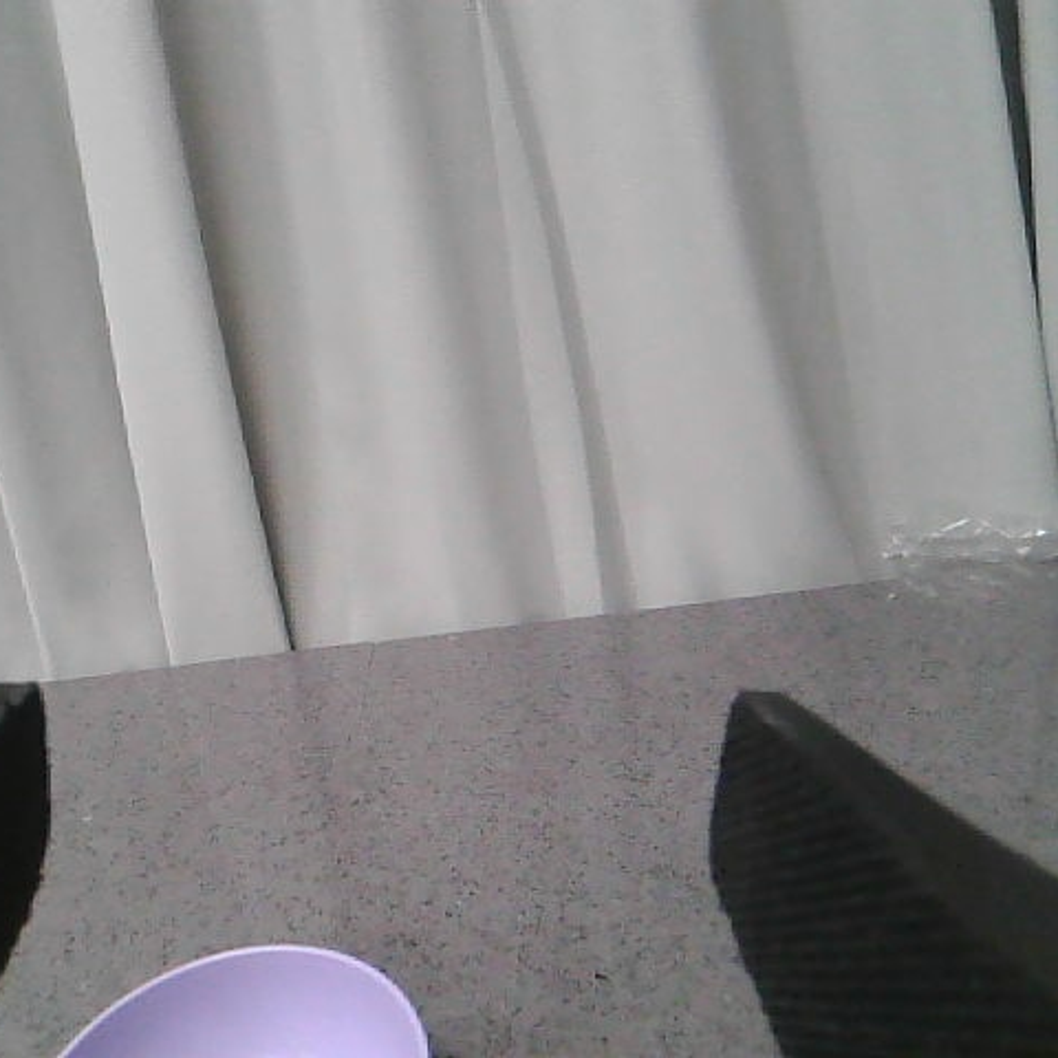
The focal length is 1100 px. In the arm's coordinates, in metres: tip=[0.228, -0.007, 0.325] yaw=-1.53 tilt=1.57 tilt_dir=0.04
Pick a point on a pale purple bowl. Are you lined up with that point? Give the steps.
Pale purple bowl: pixel (283, 1001)
Where the gripper would land if lowered straight down: below the image
Gap right in the image ≈ -0.080 m
Gap up in the image ≈ 0.217 m
Image right, in the arm's axes = (cos(yaw), sin(yaw)) = (cos(-1.53), sin(-1.53)) = (0.041, -0.999)
Image up, in the arm's axes = (-sin(yaw), cos(yaw)) = (0.999, 0.041)
Move = gap right × image right + gap up × image up = -0.080 × (0.041, -0.999) + 0.217 × (0.999, 0.041) = (0.214, 0.089) m
Goal = tip + move = (0.228, -0.007) + (0.214, 0.089) = (0.442, 0.082) m
Length of the move = √(0.214² + 0.089²) = 0.232 m
Lined up (within 0.02 m)? 0.232 ≥ 0.02, so no
